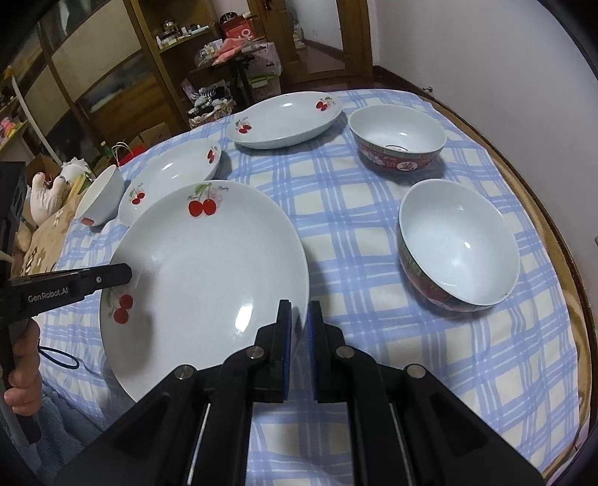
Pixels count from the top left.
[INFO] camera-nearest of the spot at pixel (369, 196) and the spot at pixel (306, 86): The spot at pixel (369, 196).
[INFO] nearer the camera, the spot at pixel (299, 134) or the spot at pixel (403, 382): The spot at pixel (403, 382).
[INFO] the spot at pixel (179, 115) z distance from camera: 1116 millimeters.
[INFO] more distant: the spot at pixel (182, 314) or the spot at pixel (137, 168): The spot at pixel (137, 168).
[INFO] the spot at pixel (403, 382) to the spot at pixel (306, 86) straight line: 2008 millimeters.
